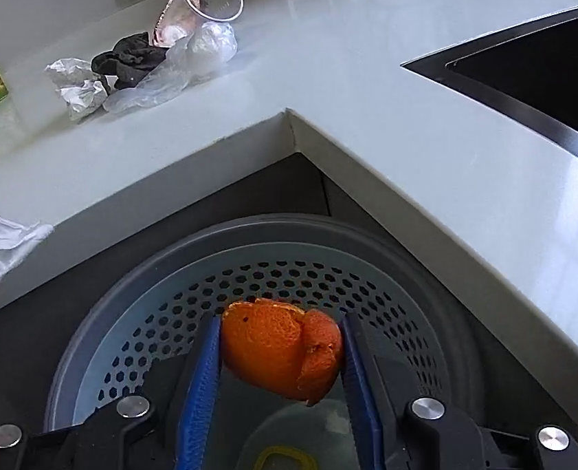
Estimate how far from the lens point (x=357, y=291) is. 30.6 cm
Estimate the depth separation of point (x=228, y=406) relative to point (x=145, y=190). 14.1 cm
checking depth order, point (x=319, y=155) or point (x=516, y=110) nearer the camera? Point (x=516, y=110)
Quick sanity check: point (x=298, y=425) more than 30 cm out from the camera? Yes
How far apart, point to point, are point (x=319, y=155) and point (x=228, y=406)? 28.1 cm
